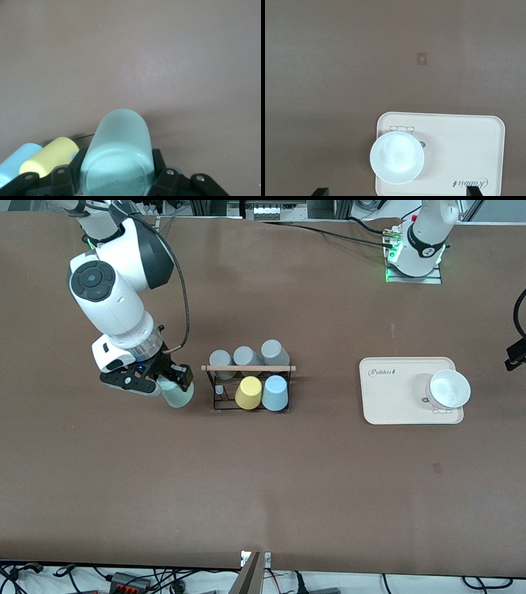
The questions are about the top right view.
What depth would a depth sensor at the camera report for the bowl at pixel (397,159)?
0.543 m.
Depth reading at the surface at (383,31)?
0.551 m.
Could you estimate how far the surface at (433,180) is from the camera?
0.555 m.
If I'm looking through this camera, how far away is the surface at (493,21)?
0.529 m.
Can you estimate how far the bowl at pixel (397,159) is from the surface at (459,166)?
0.153 m.
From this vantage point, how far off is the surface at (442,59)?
0.543 m.
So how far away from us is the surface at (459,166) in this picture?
0.548 m.
